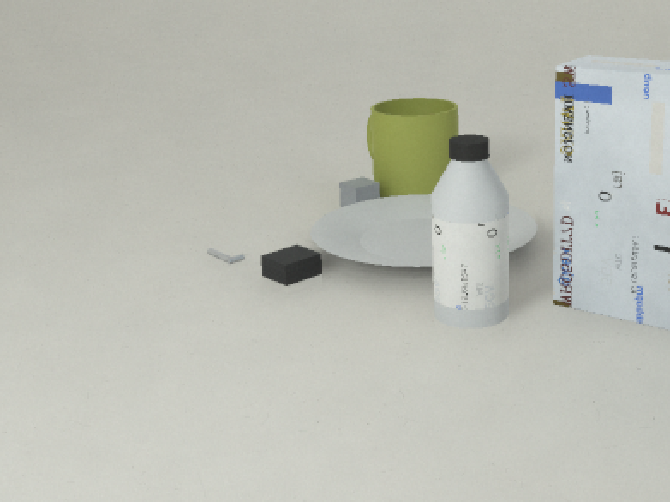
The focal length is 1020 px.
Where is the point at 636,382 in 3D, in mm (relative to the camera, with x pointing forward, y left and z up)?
(664, -198, -87)

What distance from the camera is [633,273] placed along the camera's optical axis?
740mm

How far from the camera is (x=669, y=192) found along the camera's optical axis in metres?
0.70

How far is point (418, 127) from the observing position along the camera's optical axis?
3.331ft

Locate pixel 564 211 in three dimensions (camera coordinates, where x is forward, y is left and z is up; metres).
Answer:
(0.761, -0.174, 0.029)

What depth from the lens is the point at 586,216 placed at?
750 millimetres

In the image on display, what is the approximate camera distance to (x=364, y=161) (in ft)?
4.04

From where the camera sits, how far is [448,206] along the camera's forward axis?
73.5 cm

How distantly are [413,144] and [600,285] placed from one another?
1.039 feet

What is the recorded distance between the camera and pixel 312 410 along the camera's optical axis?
65.9 centimetres

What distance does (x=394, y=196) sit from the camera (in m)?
1.04

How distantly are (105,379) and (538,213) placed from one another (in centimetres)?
47.7

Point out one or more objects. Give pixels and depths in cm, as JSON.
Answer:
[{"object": "bottle", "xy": [470, 239], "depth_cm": 73.7}, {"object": "block", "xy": [358, 191], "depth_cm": 102.4}]
